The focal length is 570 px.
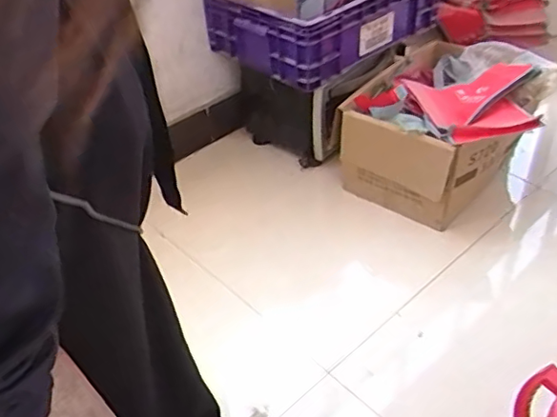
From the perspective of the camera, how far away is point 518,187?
1.54 meters

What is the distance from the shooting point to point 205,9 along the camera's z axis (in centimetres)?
152.4

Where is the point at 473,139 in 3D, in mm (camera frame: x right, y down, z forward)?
(416, -147, 1223)

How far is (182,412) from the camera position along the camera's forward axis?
79.7 cm

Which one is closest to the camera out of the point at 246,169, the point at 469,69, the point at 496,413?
the point at 496,413

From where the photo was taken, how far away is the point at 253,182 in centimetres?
170.1

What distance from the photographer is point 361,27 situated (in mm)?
1424

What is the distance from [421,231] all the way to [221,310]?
1.774 feet

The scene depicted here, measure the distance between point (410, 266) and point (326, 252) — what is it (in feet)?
0.81

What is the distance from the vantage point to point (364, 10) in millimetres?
1427

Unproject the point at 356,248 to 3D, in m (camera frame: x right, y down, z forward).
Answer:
(0.205, 0.104, 1.505)

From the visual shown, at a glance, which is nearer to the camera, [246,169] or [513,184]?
[513,184]

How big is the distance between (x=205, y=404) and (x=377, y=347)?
427mm

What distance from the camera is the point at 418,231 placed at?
1425 mm

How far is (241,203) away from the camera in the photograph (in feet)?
5.39

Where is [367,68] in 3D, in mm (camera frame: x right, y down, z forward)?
(227, -358, 1454)

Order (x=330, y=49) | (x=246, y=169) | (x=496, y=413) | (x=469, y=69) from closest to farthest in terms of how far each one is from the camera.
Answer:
(x=496, y=413), (x=330, y=49), (x=469, y=69), (x=246, y=169)

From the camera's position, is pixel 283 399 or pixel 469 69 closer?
pixel 283 399

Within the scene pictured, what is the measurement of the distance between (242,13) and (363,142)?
1.431 ft

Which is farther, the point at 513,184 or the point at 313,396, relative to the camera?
the point at 513,184

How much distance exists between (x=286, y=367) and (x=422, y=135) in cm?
57.9

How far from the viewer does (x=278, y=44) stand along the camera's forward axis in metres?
1.34

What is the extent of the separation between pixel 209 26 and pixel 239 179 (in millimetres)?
441
